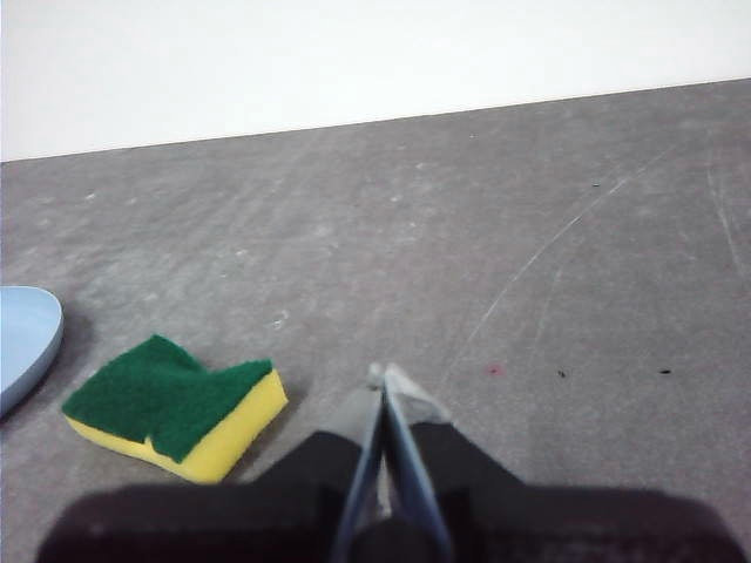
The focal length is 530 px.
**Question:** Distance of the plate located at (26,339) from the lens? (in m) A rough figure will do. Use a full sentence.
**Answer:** The z-distance from the camera to the plate located at (26,339) is 0.40 m.

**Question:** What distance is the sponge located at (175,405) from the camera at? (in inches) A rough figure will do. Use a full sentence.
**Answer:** The distance between the lens and the sponge located at (175,405) is 11 in.

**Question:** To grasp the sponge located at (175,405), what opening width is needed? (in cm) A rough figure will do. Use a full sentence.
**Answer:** The width of the sponge located at (175,405) is 6 cm.

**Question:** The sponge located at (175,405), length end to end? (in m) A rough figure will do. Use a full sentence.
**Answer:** The physical length of the sponge located at (175,405) comes to roughly 0.10 m.

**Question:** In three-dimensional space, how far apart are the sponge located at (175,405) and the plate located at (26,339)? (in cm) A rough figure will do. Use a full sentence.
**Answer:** The direct distance between the sponge located at (175,405) and the plate located at (26,339) works out to 21 cm.

